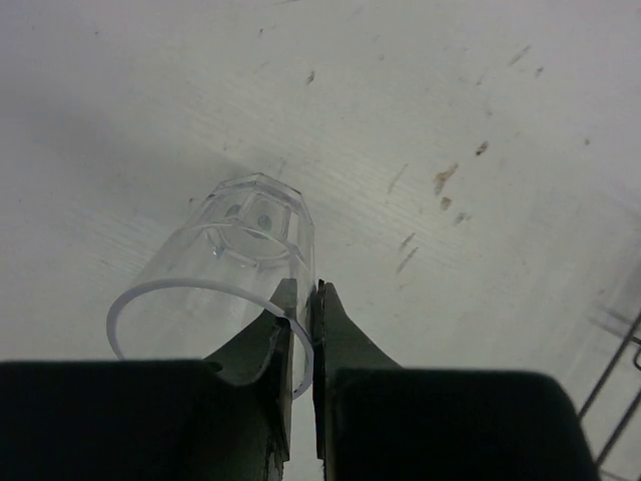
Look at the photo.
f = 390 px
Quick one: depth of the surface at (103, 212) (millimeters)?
199 millimeters
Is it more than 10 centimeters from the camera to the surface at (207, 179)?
Yes
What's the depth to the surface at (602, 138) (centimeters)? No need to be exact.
24 centimeters
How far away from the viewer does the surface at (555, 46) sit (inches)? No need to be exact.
9 inches
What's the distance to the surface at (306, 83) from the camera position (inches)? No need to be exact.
8 inches
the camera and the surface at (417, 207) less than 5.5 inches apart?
No
